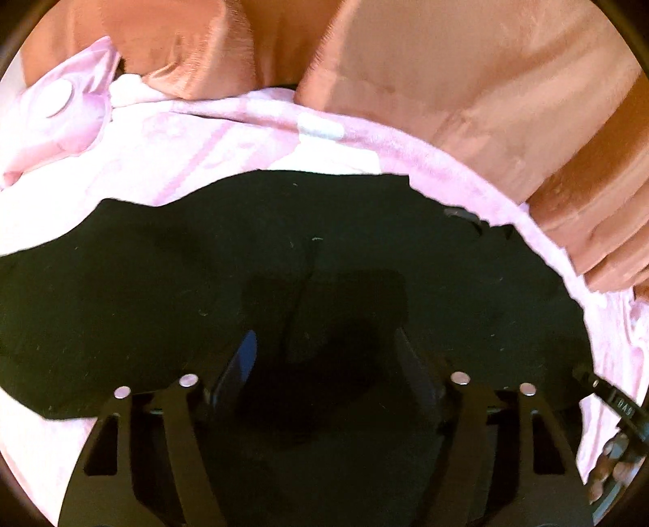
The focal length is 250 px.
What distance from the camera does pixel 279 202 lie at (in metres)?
0.164

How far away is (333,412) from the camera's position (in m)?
0.109

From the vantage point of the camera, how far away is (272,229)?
0.152 metres

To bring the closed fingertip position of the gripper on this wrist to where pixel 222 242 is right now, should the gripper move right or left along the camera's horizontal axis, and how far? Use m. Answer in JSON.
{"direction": "left", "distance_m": 0.061}

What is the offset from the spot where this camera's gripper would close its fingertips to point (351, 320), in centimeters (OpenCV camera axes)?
(1.6, -0.3, 1.2)

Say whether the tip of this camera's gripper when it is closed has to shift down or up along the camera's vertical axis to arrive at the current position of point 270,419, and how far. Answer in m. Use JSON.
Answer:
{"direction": "down", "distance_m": 0.039}

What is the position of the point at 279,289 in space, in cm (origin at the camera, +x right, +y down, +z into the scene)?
(-2.6, 1.4, 14.1)

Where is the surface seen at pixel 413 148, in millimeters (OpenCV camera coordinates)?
(87, -115, 218)

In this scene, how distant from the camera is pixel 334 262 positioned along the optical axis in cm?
15.6

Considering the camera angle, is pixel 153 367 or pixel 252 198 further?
pixel 252 198

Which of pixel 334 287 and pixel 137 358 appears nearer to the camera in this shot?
pixel 137 358

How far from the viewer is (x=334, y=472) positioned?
0.289ft

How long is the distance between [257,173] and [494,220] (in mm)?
241

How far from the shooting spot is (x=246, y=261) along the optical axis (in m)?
0.142

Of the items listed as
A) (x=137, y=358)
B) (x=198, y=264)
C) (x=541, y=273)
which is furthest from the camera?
(x=541, y=273)

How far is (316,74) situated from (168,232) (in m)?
0.172

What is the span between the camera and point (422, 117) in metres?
0.191

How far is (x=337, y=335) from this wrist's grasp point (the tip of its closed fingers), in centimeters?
1.0

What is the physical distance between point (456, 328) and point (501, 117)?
0.199m

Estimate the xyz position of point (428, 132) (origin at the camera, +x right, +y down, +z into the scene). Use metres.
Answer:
(0.102, -0.130, 0.207)

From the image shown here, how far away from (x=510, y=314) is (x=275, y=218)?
0.209 metres

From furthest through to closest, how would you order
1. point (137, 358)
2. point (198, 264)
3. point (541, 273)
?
1. point (541, 273)
2. point (198, 264)
3. point (137, 358)

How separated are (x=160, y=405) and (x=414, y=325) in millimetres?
142

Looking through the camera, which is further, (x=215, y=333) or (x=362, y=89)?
(x=362, y=89)

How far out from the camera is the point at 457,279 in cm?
17.4

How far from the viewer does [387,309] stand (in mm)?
151

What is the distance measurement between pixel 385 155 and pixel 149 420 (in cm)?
25.1
